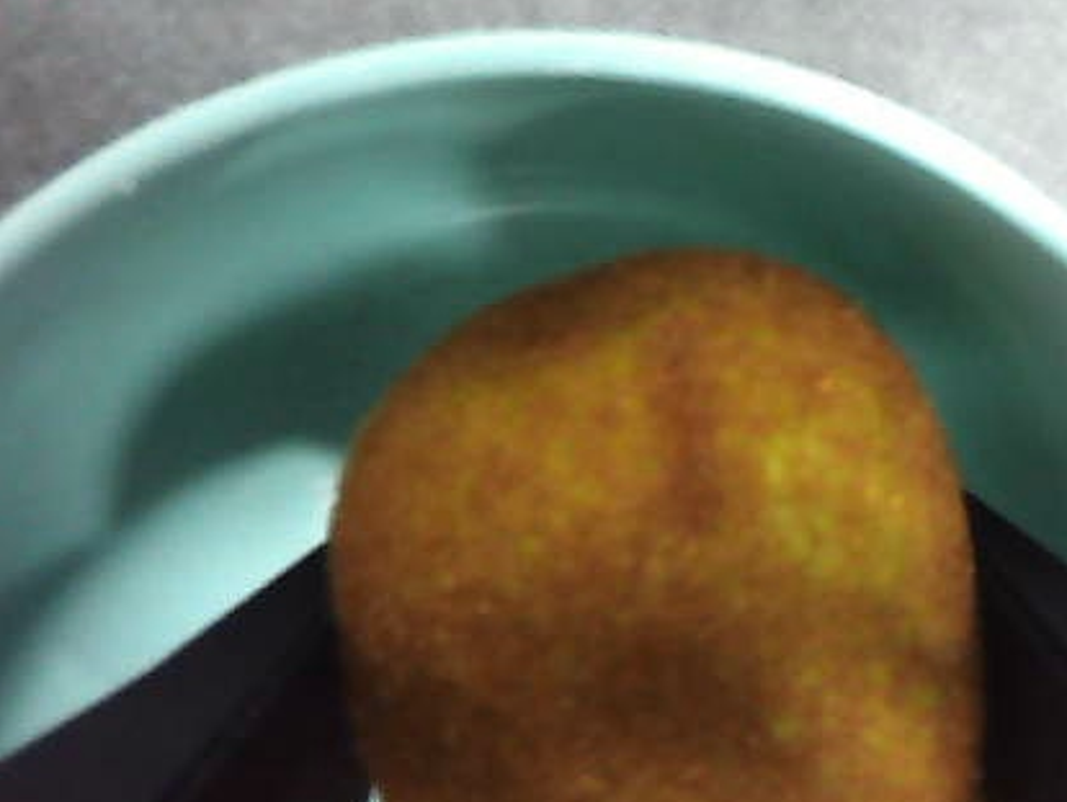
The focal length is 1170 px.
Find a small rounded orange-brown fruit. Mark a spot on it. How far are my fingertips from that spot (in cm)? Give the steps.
Where the fingertips would meet: pixel (685, 524), depth: about 12.3 cm
Small rounded orange-brown fruit: pixel (653, 553), depth: about 7.9 cm
Forward = object depth - fingertip depth = 7.9 - 12.3 = -4.4 cm
Right of the fingertips: about -0.3 cm
Down from the fingertips: about -0.9 cm
Total distance = sqrt(forward^2 + right^2 + down^2) = sqrt((-4.4)^2 + (-0.3)^2 + (-0.9)^2) = 4.5 cm
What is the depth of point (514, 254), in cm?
12.9
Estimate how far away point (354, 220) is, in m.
0.112
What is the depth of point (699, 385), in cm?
8.6
